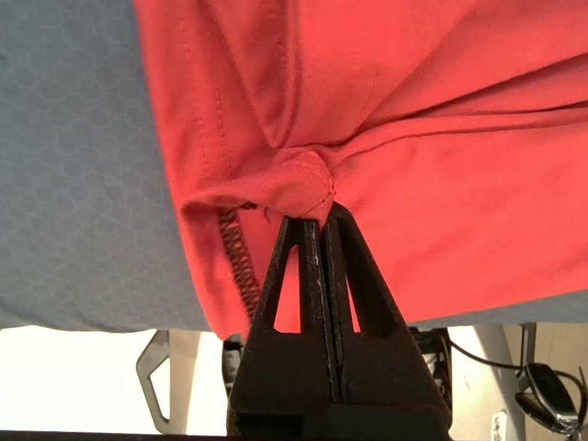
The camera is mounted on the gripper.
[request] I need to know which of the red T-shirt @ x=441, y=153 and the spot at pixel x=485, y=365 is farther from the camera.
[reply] spot at pixel x=485, y=365
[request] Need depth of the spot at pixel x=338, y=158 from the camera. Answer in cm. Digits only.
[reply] 12.8
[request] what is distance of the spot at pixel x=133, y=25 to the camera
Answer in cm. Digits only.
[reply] 12.1
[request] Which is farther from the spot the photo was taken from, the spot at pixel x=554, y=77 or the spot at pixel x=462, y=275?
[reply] spot at pixel x=462, y=275
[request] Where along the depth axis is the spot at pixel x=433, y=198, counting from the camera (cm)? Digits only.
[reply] 14.0
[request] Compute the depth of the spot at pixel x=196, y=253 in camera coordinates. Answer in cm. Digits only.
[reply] 14.1
